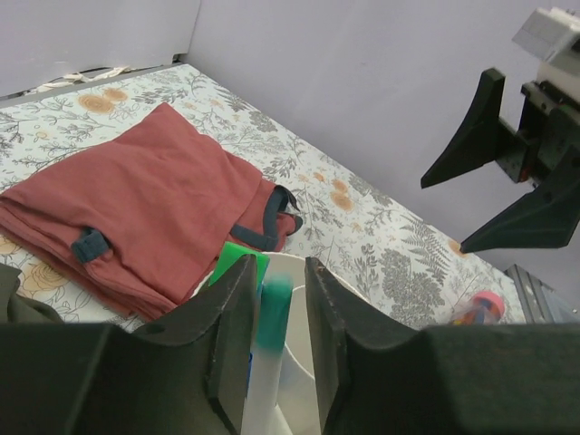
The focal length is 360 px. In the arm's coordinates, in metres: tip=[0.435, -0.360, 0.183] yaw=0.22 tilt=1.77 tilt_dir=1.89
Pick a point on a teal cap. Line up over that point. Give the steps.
Teal cap: pixel (274, 312)
Where the gripper would land: (178, 415)
Error right in the picture ≈ 0.001 m
Error up in the picture ≈ -0.022 m, ignoring height (the point only appears above the landing spot because of the viewpoint)
Picture right, in the arm's axes = (cos(yaw), sin(yaw)) = (cos(0.22), sin(0.22)) = (0.976, 0.218)
Picture up, in the arm's axes = (-sin(yaw), cos(yaw)) = (-0.218, 0.976)
Move = error right * picture right + error up * picture up = 0.001 * (0.976, 0.218) + (-0.022) * (-0.218, 0.976) = (0.006, -0.021) m
Goal = tip + move = (0.435, -0.360) + (0.006, -0.021) = (0.441, -0.381) m
Distance to move = sqrt(0.006^2 + (-0.021)^2) = 0.022 m
Already lined up (within 0.02 m)? 0.022 >= 0.02, so no
